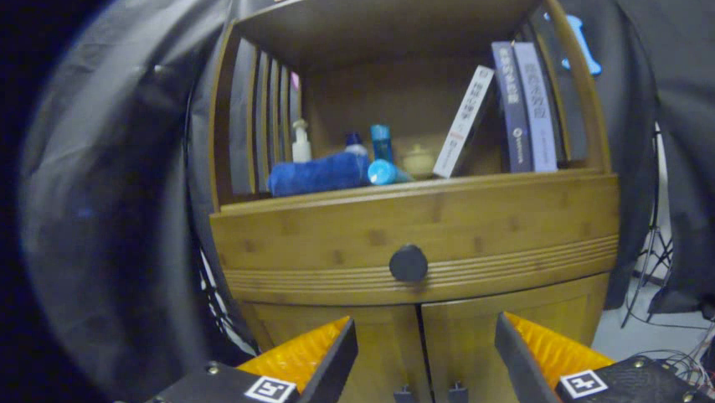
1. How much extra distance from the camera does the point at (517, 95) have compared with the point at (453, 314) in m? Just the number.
0.058
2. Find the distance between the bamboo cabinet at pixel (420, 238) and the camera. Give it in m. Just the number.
0.303
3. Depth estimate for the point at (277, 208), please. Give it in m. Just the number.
0.343
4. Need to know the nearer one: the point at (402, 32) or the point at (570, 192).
point at (570, 192)
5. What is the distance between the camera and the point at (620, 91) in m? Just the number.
0.528
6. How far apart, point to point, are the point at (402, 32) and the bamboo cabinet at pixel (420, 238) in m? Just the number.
0.514
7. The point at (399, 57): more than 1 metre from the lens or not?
no
